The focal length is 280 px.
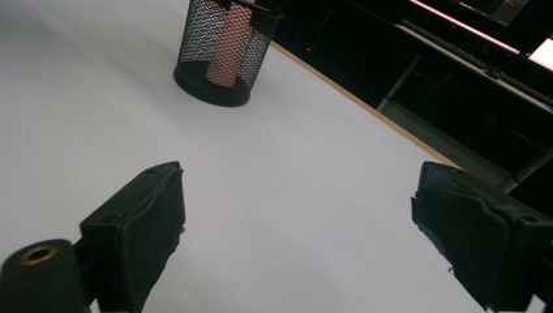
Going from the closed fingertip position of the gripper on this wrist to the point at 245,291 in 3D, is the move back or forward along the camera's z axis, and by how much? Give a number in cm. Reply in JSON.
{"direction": "forward", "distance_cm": 3.7}

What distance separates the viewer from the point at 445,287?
21.2 centimetres

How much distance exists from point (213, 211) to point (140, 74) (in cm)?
16.6

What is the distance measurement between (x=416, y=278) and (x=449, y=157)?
1.64 m

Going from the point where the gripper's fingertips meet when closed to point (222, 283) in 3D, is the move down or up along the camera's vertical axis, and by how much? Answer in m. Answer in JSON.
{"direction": "down", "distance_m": 0.060}

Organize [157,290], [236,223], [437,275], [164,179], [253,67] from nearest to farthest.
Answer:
[164,179] < [157,290] < [236,223] < [437,275] < [253,67]

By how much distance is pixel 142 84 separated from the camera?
0.26 meters

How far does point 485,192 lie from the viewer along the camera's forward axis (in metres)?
0.07

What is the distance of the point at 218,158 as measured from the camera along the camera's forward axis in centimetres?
22.1

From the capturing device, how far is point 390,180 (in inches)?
12.04

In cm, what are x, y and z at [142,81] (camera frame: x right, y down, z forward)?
(-12.2, -6.9, 25.9)

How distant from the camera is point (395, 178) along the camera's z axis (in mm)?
317

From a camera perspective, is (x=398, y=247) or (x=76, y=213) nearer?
(x=76, y=213)

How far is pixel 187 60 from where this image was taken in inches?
10.45

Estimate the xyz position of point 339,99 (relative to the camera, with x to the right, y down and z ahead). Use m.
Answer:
(0.098, -0.087, 0.437)

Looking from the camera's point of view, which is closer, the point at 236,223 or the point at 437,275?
the point at 236,223

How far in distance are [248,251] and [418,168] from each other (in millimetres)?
278

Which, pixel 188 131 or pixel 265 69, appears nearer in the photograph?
pixel 188 131

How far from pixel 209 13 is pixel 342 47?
5.462 feet

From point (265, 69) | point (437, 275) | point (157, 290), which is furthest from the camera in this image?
point (265, 69)

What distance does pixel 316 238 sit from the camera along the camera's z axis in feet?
0.65

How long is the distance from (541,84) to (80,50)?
171.8cm

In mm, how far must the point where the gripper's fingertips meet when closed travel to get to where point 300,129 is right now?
202

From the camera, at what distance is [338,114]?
0.39m

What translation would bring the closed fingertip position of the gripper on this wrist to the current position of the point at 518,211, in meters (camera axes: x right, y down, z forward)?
(0.046, 0.006, -0.049)

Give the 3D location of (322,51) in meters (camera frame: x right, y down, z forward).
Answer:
(0.303, -0.676, 1.826)
